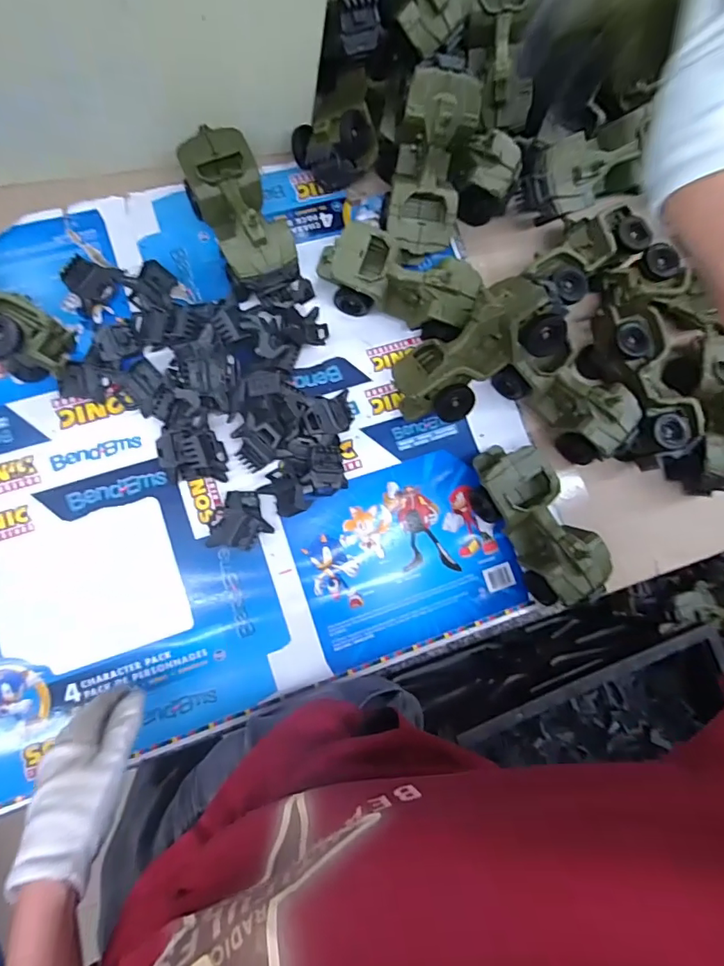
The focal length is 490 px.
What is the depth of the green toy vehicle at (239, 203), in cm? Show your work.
Edge pixels: (199, 127), (285, 301)
True size ≈ 22.5 cm
Apparent size = √((285 − 199)² + (301 − 127)²) = 194 px
Distance = focal length × true size / apparent size = 490 × 22.5 / 194 = 56.8 cm
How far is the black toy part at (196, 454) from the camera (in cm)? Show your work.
Edge pixels: (157, 454), (226, 454)
True size ≈ 7.6 cm
Apparent size = 226 − 157 = 69 px
Distance = focal length × true size / apparent size = 490 × 7.6 / 69 = 54.0 cm
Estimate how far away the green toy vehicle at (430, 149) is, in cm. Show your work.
Edge pixels: (452, 70), (410, 254)
True size ≈ 21.6 cm
Apparent size = √((452 − 410)² + (254 − 70)²) = 189 px
Distance = focal length × true size / apparent size = 490 × 21.6 / 189 = 56.0 cm
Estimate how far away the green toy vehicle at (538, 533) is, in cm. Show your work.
Edge pixels: (487, 449), (590, 600)
True size ≈ 20.9 cm
Apparent size = √((590 − 487)² + (600 − 449)²) = 183 px
Distance = focal length × true size / apparent size = 490 × 20.9 / 183 = 56.0 cm
